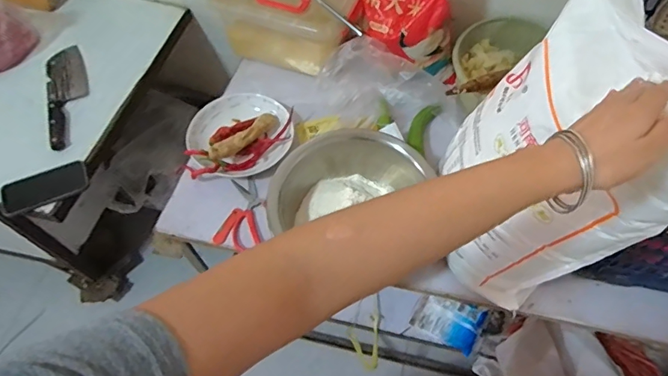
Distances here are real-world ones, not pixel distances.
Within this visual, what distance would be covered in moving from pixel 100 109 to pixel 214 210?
0.410 metres

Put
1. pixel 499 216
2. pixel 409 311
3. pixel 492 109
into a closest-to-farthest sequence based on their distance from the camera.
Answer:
pixel 499 216, pixel 492 109, pixel 409 311

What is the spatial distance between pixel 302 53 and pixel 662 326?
0.899 meters

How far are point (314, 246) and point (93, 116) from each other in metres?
0.901

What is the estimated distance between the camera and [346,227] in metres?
0.340

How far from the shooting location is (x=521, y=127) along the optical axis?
0.522 metres

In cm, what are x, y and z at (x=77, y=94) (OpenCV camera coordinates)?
(-57.5, -21.4, 110.0)

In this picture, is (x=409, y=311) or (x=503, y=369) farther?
(x=409, y=311)

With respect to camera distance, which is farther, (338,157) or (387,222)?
(338,157)

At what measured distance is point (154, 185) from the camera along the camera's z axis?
1.333 meters

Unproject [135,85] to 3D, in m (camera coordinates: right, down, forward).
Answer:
(-0.453, -0.238, 1.107)

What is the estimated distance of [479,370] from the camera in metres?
1.044

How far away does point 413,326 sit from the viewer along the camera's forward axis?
1.138 meters

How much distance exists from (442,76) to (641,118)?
0.680 meters

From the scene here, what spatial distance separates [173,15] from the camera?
48.02 inches

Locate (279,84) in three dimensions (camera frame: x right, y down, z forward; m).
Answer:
(-0.116, -0.227, 1.020)

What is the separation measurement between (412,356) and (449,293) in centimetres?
76.1

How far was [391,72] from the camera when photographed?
0.884 metres

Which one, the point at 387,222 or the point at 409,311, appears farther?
the point at 409,311

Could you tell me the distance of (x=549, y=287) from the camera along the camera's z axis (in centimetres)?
76.7

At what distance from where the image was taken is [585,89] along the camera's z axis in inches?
17.93

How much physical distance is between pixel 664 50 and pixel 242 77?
84.6cm

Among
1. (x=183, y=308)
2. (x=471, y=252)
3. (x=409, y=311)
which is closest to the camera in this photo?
(x=183, y=308)
